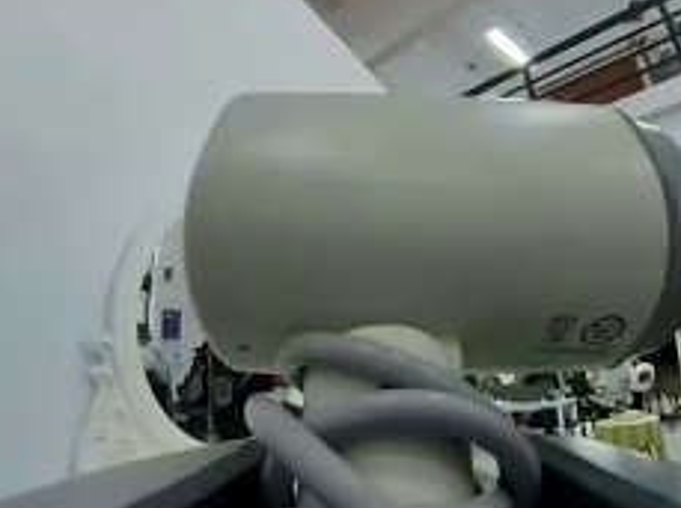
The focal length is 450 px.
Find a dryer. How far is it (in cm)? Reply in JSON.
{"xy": [441, 230], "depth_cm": 10.4}
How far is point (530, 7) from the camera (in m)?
5.151
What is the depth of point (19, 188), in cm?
75.1
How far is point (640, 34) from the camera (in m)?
3.207
